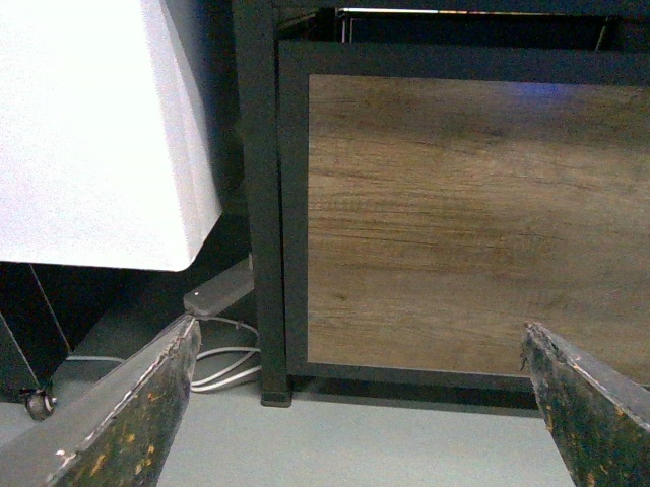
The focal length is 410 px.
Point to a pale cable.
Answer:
(223, 350)

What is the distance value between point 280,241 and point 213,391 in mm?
375

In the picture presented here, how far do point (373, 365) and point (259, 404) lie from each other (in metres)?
0.227

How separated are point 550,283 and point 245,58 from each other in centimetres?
43.3

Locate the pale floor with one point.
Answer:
(386, 446)

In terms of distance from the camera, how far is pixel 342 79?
0.386 m

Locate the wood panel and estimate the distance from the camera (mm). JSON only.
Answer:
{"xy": [467, 224], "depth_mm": 458}

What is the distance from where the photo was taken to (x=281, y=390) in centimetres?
67.9

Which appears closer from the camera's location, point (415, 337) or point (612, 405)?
point (612, 405)

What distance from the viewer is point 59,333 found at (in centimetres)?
71.0

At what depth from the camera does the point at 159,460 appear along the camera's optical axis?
0.269 ft

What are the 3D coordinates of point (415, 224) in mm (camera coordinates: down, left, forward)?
(-28, -104, 463)

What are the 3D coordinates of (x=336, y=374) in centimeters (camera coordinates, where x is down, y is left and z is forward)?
(19.6, -1.9, 63.1)

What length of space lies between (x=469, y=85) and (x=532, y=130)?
80 mm

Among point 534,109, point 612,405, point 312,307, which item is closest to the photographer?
point 612,405

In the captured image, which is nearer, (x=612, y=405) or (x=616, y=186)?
(x=612, y=405)

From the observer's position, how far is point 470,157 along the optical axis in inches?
16.31

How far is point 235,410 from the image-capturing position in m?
0.689

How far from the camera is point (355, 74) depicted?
1.255 feet

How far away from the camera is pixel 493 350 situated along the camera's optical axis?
1.860 feet

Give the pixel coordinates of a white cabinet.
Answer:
(92, 133)

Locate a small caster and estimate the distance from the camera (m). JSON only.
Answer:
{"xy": [38, 405], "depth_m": 0.678}
